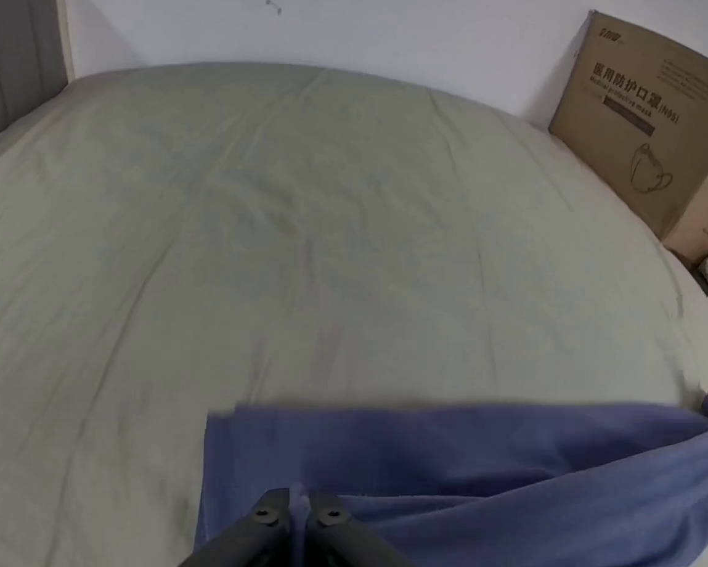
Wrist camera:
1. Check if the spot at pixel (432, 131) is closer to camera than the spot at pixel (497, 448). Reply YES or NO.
NO
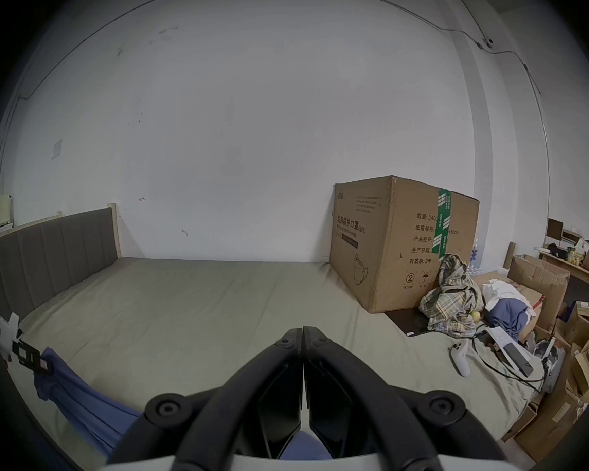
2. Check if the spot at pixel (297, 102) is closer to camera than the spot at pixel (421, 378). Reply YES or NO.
NO
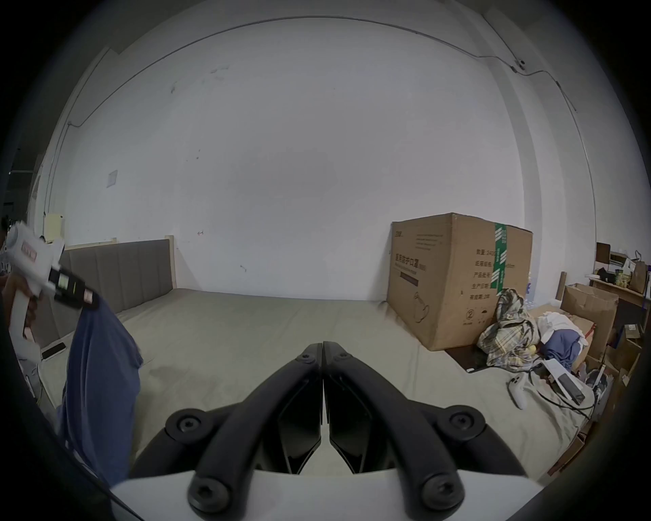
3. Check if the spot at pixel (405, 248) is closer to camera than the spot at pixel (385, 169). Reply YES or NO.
YES
